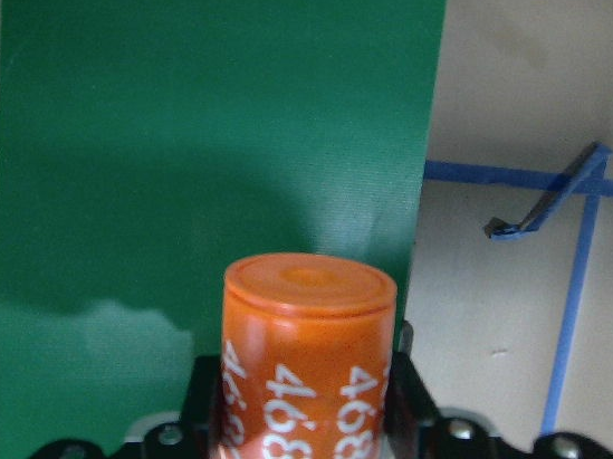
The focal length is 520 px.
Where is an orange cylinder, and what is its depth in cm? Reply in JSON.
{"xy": [308, 318], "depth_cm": 12.5}
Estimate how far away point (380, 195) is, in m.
0.192
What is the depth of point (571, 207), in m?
0.301
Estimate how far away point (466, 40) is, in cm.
27.2
